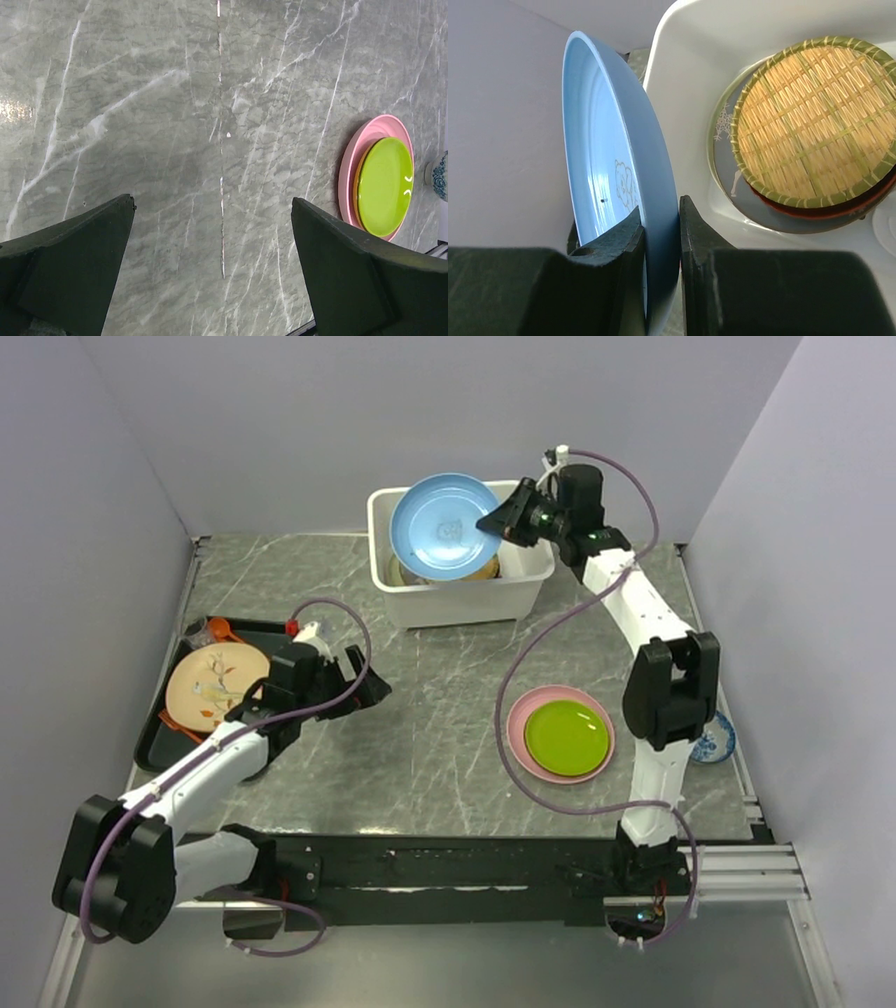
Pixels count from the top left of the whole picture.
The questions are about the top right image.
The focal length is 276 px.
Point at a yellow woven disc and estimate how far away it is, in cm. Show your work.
Location: (815, 119)
Edge pixels: (813, 39), (813, 207)
Apparent span = 207 - 39 = 168 px
Physical span ≈ 17.5 cm
Depth = focal length * physical span / apparent span = 276 * 17.5 / 168 = 28.8 cm
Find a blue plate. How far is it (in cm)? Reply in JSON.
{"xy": [605, 175], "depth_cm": 23.8}
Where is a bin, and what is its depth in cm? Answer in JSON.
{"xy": [728, 42], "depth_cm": 37.4}
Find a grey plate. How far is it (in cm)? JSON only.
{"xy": [728, 168], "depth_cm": 35.6}
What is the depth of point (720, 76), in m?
0.410
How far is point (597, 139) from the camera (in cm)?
23.8
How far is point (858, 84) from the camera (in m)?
0.259
